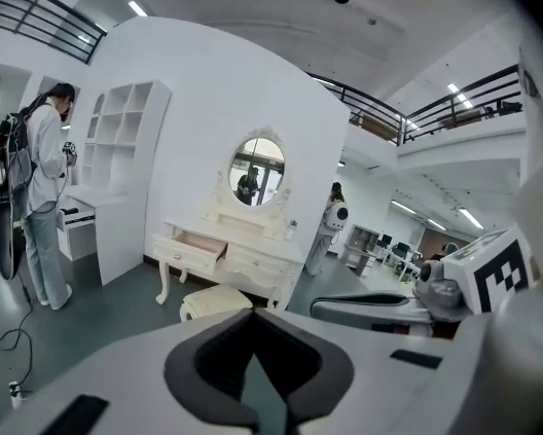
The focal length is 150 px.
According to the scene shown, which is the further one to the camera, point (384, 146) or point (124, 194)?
point (384, 146)

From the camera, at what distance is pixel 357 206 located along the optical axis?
4.107m

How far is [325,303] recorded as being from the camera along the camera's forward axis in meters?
0.134

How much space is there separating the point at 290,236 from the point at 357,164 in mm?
3821

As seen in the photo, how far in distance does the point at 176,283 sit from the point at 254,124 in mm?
1650

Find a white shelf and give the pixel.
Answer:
(121,137)

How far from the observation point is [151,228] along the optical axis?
4.369ft

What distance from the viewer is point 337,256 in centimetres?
433.8

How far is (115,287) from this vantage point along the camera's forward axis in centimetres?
89.0

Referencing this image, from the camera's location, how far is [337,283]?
283.1cm

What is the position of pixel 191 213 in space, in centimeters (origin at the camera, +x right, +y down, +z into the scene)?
(-71.2, -4.8, 128.4)

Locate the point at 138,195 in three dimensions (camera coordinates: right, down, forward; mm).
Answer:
(-1236, -236, 1154)

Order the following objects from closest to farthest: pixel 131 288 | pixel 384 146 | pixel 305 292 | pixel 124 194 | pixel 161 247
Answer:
pixel 161 247, pixel 131 288, pixel 124 194, pixel 305 292, pixel 384 146

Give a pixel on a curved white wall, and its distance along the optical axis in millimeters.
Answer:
(219, 104), 1157 millimeters

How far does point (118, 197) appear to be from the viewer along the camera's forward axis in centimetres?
102.0

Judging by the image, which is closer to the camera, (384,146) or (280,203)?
(280,203)

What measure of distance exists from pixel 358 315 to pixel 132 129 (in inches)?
75.51

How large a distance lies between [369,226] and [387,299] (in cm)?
491.4

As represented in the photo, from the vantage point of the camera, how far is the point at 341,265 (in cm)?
398.8
